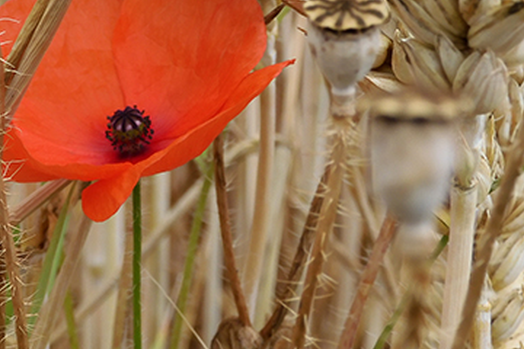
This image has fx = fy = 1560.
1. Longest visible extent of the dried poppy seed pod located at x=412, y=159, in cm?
About 1.7 cm.
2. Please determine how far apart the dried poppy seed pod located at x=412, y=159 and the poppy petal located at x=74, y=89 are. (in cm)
About 13.0 cm.
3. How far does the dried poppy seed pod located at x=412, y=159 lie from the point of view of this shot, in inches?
About 6.6 in.
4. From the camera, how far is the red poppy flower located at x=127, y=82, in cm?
About 28.9 cm.
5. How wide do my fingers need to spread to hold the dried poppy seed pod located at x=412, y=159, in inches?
About 0.4 in.
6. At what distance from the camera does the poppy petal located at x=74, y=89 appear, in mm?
About 293 mm.
